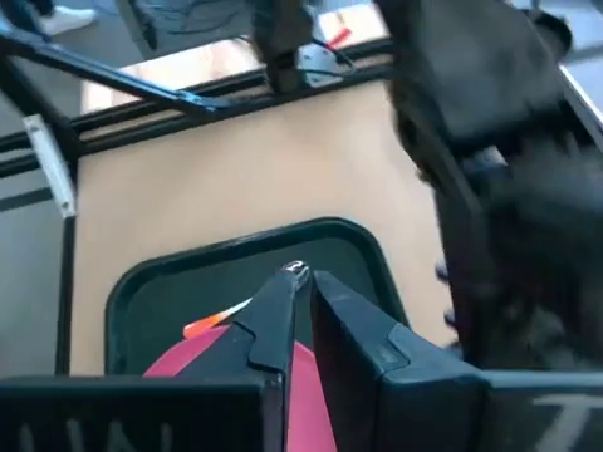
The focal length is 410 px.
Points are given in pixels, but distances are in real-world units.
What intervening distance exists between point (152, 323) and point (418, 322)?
1.093 feet

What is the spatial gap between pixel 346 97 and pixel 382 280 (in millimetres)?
329

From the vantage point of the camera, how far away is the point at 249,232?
0.575 meters

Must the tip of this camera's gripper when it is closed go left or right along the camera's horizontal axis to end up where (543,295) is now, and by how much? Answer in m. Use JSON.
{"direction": "right", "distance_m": 0.109}

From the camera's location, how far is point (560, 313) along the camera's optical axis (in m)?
0.191

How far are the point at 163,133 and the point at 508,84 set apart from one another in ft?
1.901

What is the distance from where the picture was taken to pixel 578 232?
0.178 m

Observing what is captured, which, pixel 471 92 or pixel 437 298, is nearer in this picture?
pixel 471 92

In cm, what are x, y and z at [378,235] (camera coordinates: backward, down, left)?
(-55.6, 1.2, -10.2)

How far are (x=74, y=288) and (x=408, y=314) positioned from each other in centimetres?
45.3

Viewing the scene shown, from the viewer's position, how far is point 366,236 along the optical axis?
0.531 m

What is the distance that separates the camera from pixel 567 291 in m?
0.184

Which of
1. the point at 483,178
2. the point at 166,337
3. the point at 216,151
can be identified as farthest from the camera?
the point at 216,151

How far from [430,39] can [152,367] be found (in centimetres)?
44.0

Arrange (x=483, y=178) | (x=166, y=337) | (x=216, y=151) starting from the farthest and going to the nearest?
(x=216, y=151) > (x=166, y=337) > (x=483, y=178)

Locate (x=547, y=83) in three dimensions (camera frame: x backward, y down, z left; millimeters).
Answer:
(-221, -75, -128)

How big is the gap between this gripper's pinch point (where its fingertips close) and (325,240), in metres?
0.444

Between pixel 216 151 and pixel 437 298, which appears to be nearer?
pixel 437 298

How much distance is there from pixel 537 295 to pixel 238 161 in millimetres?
504

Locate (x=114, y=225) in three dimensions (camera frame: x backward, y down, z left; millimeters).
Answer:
(-601, -1, 283)

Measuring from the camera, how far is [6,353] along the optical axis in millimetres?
1466

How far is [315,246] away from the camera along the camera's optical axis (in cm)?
55.1

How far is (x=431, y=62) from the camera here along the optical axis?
0.714ft

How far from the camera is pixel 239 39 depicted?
769mm

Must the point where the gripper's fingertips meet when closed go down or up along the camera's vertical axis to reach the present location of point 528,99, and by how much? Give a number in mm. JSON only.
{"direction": "up", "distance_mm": 83}

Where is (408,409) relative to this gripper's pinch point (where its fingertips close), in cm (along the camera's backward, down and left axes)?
(5.6, 0.6, -1.1)

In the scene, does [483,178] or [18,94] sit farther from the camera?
[18,94]
